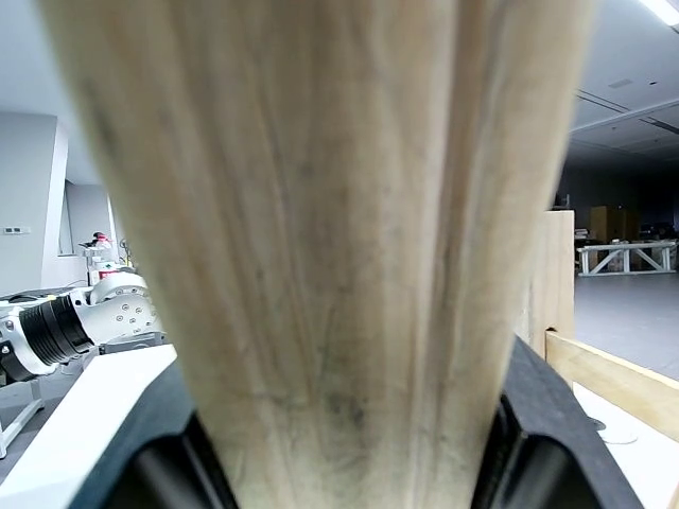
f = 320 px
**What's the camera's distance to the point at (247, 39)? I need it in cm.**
That's 3.8 centimeters.

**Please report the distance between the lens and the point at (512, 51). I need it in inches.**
Approximately 1.5 inches.

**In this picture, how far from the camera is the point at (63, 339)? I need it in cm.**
It's roughly 29.7 centimeters from the lens.

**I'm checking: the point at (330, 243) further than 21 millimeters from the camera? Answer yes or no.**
yes

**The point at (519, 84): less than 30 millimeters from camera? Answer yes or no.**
no

